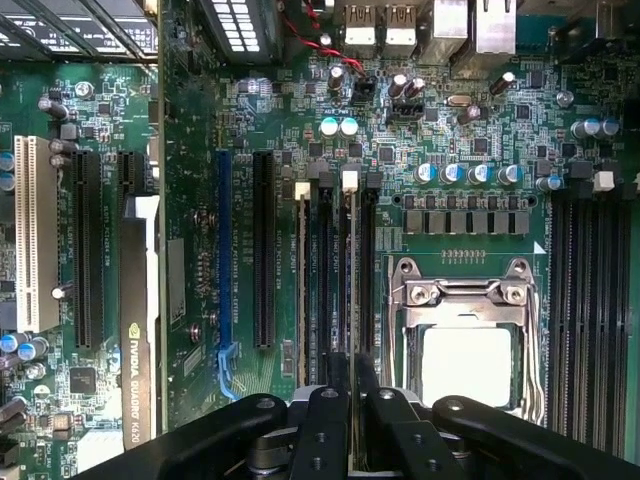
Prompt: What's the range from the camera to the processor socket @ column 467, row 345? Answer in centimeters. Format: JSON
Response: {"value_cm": 18.5}

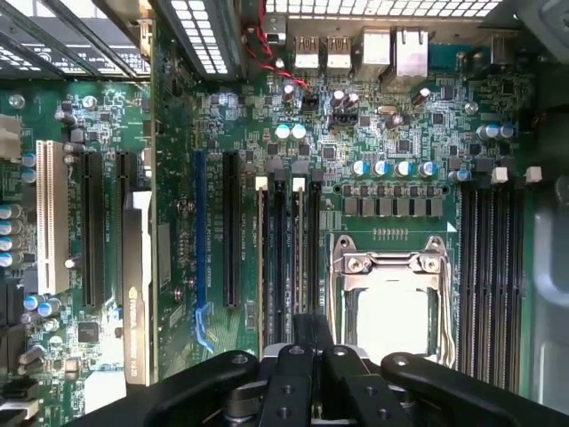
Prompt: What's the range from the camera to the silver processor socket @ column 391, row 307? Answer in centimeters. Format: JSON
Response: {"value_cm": 20.7}

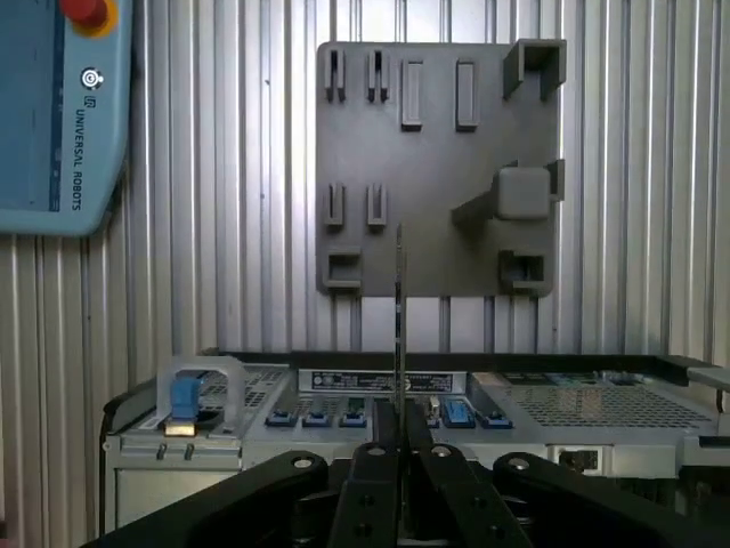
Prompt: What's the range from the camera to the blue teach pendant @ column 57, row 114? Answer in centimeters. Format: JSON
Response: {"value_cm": 35.6}

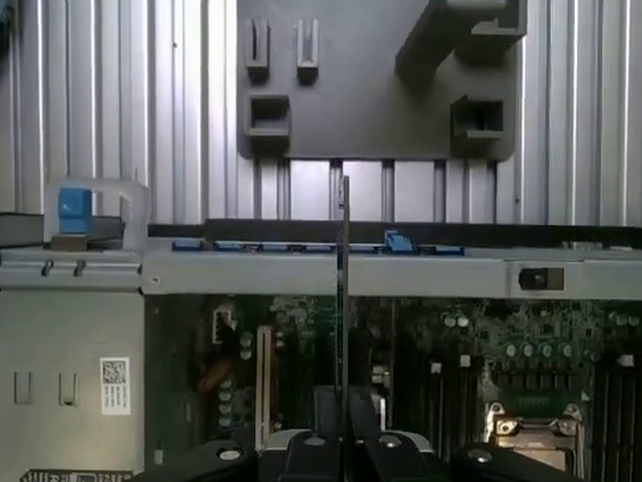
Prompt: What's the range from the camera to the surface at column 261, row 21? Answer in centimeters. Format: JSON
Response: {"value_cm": 37.1}

